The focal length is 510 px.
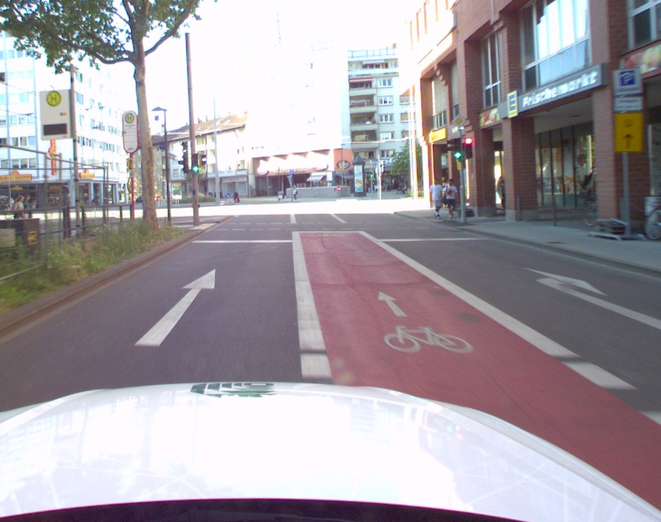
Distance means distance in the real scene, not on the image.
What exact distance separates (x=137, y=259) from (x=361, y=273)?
4.57 metres

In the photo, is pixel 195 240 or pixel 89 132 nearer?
pixel 195 240

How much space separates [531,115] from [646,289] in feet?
40.4

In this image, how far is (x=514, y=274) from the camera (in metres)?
9.50

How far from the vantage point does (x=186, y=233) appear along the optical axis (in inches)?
638

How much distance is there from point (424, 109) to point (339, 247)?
19.2m

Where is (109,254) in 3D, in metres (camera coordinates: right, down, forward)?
(-4.52, -0.09, 9.80)

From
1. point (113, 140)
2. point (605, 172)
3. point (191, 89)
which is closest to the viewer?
point (605, 172)

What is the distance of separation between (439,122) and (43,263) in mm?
25622

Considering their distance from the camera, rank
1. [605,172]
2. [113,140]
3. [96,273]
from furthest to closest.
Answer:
[113,140]
[605,172]
[96,273]

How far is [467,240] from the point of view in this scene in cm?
1503

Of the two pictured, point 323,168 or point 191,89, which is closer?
point 191,89

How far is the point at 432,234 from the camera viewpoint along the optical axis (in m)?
16.8

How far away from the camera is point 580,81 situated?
14.6 meters

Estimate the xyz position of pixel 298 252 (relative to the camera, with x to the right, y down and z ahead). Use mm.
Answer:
(-856, -217, 12334)

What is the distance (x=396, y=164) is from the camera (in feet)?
232

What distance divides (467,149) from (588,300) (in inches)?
563

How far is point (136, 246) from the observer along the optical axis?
11697mm

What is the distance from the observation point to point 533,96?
17.2m

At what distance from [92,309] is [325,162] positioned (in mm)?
72819

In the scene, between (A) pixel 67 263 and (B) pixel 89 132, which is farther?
(B) pixel 89 132

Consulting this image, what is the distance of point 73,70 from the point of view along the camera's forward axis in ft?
30.9

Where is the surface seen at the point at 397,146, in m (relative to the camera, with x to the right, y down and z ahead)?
(9.80, -17.79, 80.97)
